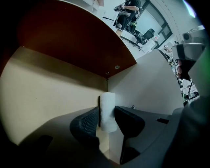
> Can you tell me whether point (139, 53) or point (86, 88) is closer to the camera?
Point (86, 88) is nearer.
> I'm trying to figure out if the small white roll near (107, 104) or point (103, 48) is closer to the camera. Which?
The closer one is point (103, 48).
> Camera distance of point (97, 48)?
The depth is 2.8 inches.
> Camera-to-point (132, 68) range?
Close to 4.0 inches.
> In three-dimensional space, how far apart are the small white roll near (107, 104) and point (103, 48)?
I get 4.1 inches.
